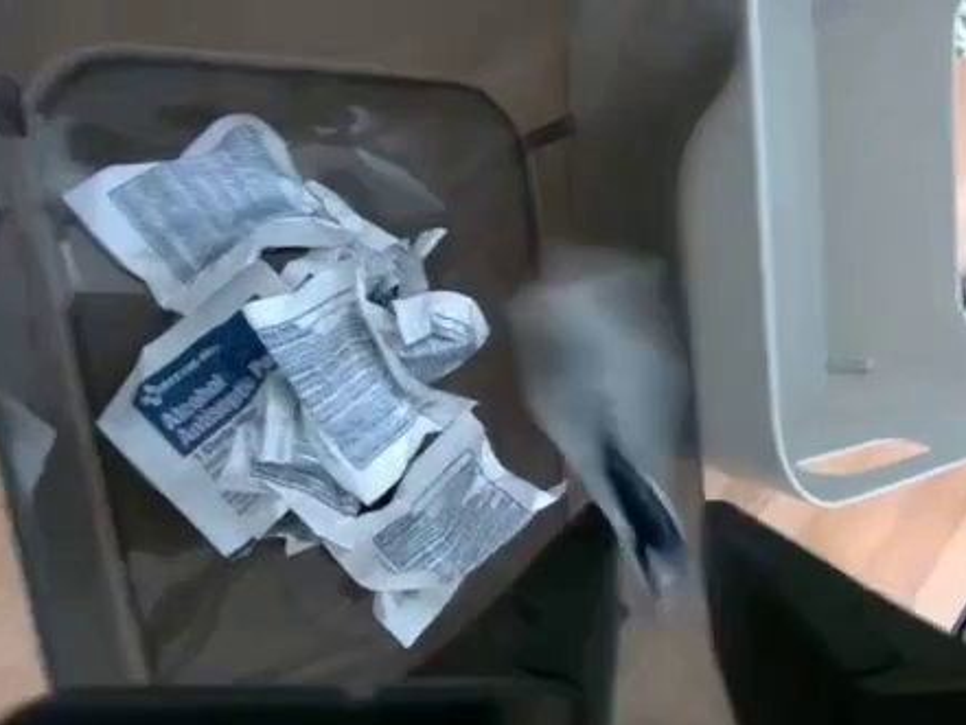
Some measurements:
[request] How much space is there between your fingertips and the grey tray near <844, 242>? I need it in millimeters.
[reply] Approx. 218 mm
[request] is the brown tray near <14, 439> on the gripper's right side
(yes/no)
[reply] No
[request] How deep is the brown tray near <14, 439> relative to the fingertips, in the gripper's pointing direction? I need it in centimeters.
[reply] Approx. 3.6 cm
